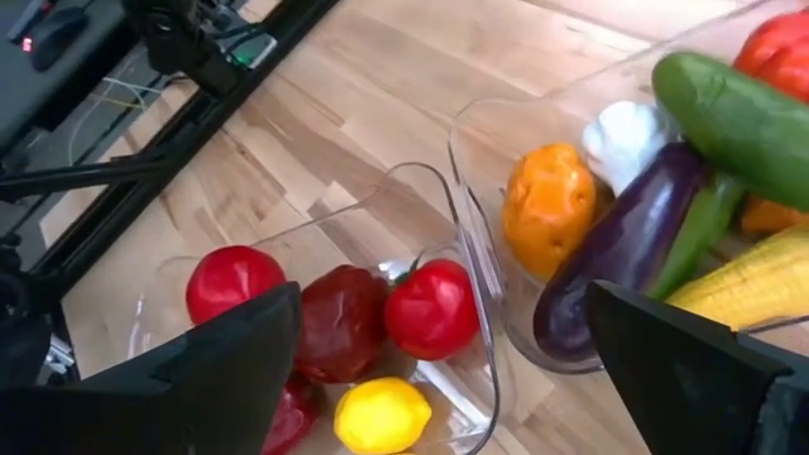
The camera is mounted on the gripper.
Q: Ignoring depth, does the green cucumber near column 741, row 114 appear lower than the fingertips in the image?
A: No.
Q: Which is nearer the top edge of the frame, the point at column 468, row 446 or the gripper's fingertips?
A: The gripper's fingertips are nearer the top of the frame than the point at column 468, row 446.
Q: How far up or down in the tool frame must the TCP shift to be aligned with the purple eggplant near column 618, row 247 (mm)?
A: Move the gripper 28 millimeters down.
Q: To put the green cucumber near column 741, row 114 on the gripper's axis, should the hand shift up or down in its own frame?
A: You'd move up.
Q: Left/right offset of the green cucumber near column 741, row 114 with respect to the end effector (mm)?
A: About 150 millimeters right.
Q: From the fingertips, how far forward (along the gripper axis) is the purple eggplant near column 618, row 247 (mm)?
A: 103 millimeters along the approach axis.
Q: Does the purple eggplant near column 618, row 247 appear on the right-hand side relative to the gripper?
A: Yes
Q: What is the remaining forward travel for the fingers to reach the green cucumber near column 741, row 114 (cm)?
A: That'd be 11.1 centimeters.
